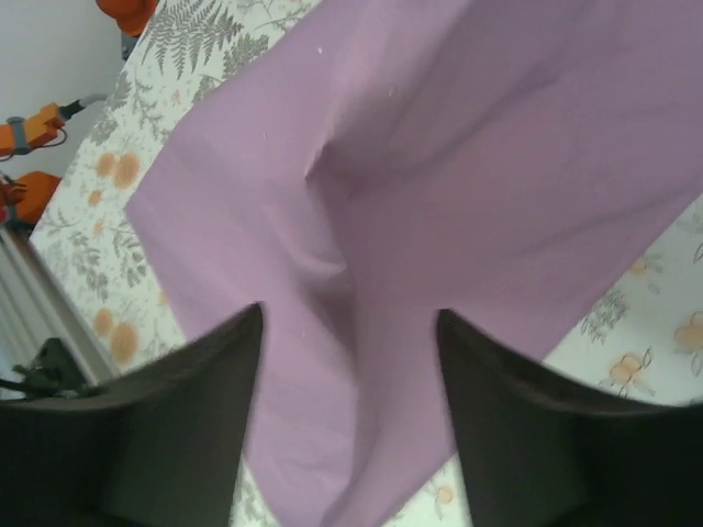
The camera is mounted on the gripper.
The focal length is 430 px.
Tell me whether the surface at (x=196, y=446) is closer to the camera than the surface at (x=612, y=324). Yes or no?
yes
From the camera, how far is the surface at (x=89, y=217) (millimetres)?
471 millimetres
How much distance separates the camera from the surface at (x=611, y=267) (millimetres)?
234 millimetres
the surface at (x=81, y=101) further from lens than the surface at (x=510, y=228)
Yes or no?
yes
